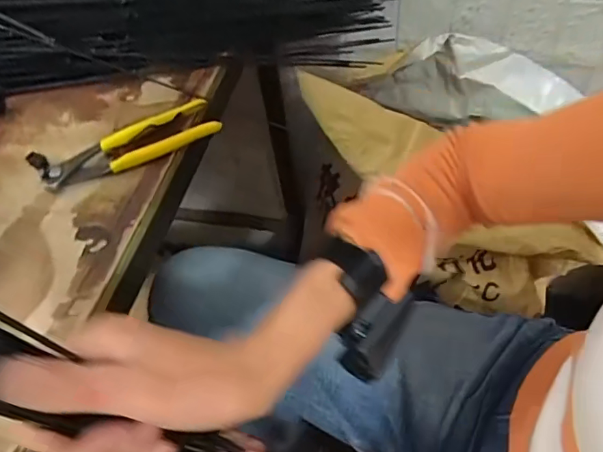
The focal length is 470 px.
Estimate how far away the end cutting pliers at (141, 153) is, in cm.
45.0
